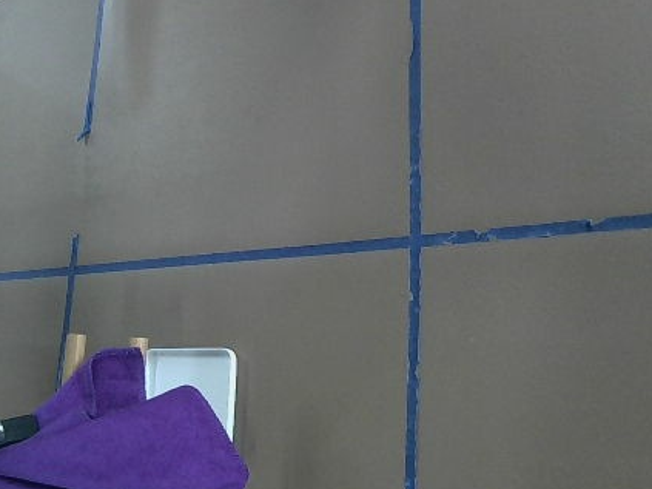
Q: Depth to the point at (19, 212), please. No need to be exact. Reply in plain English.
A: Along the camera's viewing axis, the point at (19, 212) is 84 cm out.
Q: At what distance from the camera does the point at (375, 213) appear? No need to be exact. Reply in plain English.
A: The point at (375, 213) lies at roughly 60 cm from the camera.
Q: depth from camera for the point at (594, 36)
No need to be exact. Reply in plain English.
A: Measured from the camera, the point at (594, 36) is 55 cm away.
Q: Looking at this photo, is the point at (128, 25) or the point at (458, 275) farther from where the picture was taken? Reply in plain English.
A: Checking the point at (128, 25) against the point at (458, 275), the farther from the camera turns out to be the point at (128, 25).
